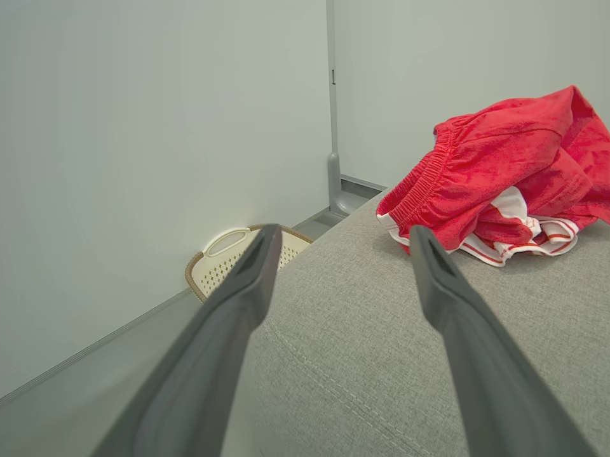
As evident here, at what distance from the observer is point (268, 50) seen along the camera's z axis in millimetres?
629

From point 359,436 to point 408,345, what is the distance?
71 mm

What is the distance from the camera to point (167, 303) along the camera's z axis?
701 millimetres

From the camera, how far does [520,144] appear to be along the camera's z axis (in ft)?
0.82

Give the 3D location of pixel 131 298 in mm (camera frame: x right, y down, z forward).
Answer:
(-335, 136, 640)

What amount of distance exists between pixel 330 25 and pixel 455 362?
816 mm

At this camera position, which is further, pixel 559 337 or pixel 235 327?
pixel 559 337

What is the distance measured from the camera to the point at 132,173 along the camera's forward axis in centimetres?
55.2

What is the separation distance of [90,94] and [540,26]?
856mm

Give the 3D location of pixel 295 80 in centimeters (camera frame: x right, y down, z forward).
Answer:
(-1.8, -34.0, 70.1)

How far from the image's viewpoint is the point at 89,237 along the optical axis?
1.795ft

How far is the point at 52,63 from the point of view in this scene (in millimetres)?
429

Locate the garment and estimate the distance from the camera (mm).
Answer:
(508,171), 248 mm

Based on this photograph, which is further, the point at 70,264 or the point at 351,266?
the point at 70,264

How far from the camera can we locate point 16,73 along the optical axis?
16.14 inches

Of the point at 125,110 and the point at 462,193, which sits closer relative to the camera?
the point at 462,193

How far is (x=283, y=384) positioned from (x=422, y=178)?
21.6 cm

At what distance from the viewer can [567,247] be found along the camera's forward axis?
268 millimetres
